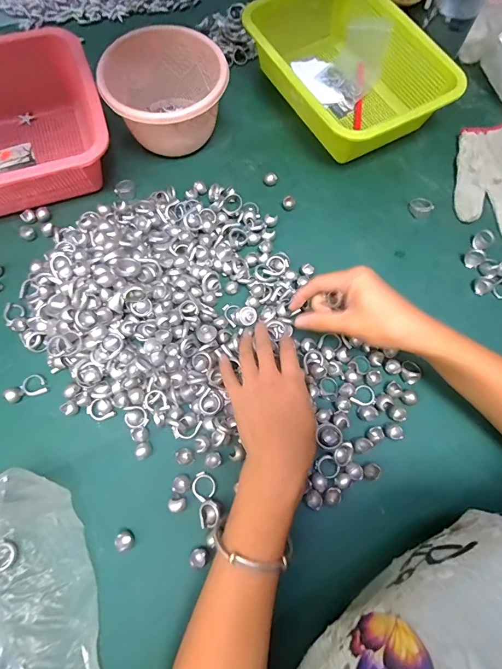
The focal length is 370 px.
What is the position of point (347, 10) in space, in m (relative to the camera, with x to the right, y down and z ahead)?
(0.142, -0.479, 0.539)

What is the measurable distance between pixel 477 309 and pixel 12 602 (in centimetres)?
55.8

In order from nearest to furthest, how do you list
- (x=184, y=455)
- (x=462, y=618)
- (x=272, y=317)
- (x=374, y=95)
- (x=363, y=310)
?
(x=462, y=618)
(x=363, y=310)
(x=184, y=455)
(x=272, y=317)
(x=374, y=95)

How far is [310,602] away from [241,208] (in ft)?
1.383

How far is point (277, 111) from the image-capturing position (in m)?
0.526

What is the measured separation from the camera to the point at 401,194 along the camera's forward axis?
475 mm

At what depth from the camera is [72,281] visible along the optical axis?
370mm

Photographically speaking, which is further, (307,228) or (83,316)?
(307,228)

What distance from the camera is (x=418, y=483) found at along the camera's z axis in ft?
1.157

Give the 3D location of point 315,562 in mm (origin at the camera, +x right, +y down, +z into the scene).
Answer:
(60, 210, 336)

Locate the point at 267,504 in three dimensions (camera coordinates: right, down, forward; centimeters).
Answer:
(1.3, 13.1, 28.1)

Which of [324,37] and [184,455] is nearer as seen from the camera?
[184,455]

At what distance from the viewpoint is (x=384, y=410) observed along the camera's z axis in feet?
1.235

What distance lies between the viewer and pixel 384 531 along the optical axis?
0.349 m

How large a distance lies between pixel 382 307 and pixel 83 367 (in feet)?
0.968

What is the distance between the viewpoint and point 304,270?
0.429m

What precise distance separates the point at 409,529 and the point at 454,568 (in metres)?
0.147

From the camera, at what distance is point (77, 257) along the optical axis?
391mm

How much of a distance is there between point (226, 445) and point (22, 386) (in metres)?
0.224

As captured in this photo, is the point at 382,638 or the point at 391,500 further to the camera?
the point at 391,500

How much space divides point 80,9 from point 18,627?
81.9cm

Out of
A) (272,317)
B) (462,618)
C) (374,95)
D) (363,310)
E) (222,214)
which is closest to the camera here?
(462,618)

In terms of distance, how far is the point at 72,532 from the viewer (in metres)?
0.324
